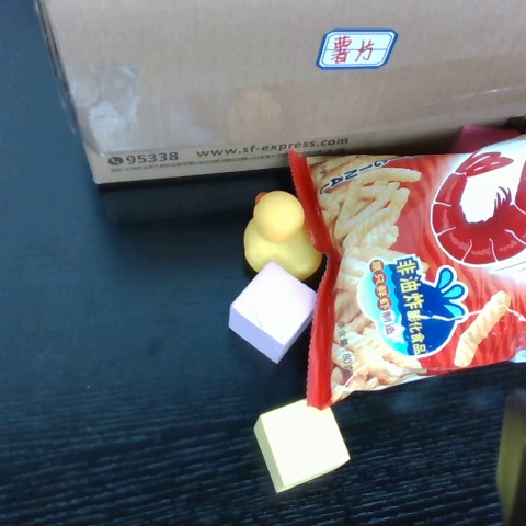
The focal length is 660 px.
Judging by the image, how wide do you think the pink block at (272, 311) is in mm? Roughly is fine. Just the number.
39
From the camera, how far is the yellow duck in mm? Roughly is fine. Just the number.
387
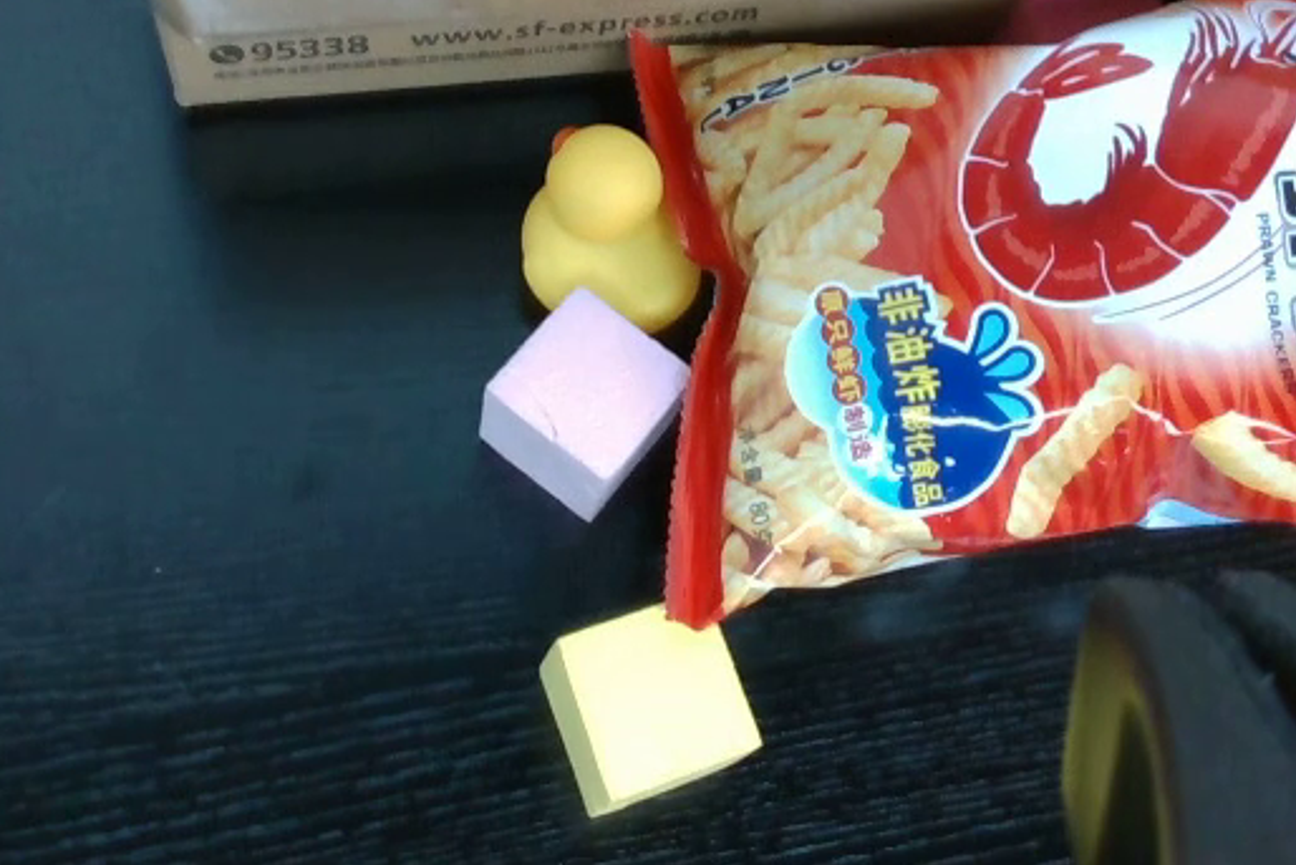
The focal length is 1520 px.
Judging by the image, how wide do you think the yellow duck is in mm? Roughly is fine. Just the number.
39
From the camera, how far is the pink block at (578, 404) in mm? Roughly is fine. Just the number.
363
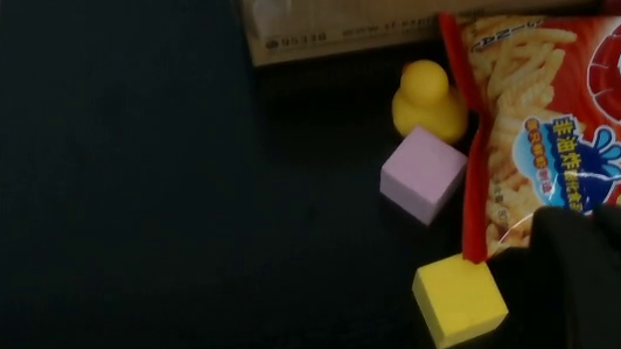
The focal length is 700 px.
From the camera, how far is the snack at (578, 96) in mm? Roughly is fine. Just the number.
376
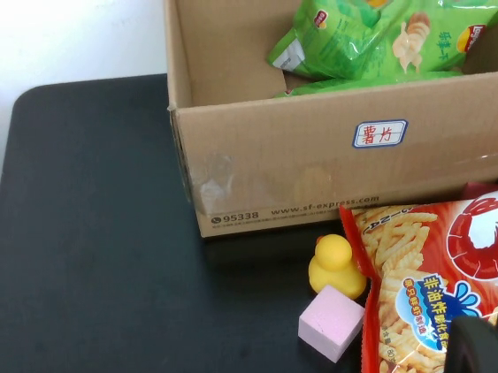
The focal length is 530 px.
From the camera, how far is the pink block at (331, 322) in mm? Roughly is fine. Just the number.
395
